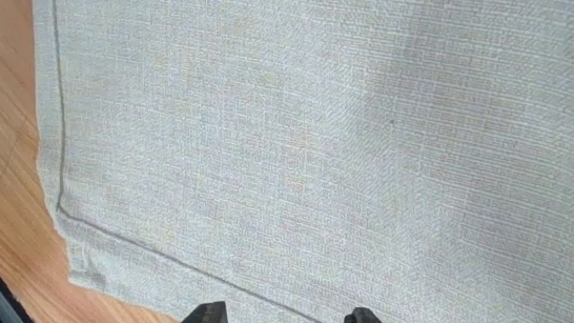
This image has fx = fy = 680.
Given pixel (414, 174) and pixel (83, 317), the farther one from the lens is pixel (83, 317).
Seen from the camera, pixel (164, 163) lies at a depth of 265 millimetres.
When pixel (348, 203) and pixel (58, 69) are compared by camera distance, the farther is pixel (58, 69).
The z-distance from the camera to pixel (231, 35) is 235 millimetres.
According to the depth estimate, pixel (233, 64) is 237 millimetres from the camera.
